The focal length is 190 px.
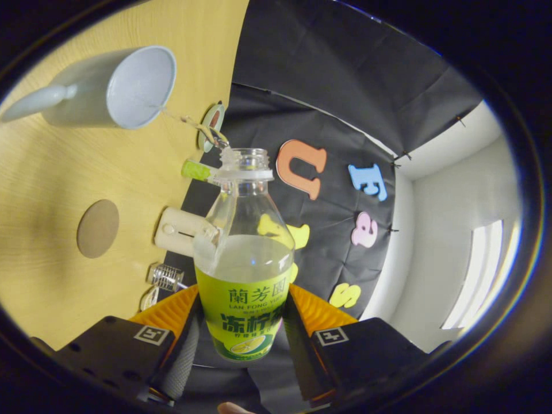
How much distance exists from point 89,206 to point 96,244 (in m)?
0.104

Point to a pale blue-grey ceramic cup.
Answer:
[114, 89]

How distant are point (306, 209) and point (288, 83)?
0.829 metres

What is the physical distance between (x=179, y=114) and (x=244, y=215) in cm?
48.4

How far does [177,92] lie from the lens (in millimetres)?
300

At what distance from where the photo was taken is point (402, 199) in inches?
51.81

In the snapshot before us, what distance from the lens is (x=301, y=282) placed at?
0.891m

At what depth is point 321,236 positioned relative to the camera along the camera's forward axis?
0.958 metres

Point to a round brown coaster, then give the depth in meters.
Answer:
(98, 228), 0.216 meters

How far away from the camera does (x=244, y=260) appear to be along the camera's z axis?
0.299 ft

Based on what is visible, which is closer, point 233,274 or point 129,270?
point 233,274

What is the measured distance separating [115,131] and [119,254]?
34.9 centimetres

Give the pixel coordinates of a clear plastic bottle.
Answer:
(244,253)

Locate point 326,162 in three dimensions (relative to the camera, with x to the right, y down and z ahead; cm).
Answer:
(30.0, -29.1, 101.4)

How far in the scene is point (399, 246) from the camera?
1.261 m

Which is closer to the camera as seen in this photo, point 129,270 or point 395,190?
point 129,270

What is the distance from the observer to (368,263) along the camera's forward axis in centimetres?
108.4

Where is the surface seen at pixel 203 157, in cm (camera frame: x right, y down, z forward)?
(-32.7, -26.7, 77.9)

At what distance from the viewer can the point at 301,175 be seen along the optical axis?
0.949 metres

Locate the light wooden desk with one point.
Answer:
(45, 201)
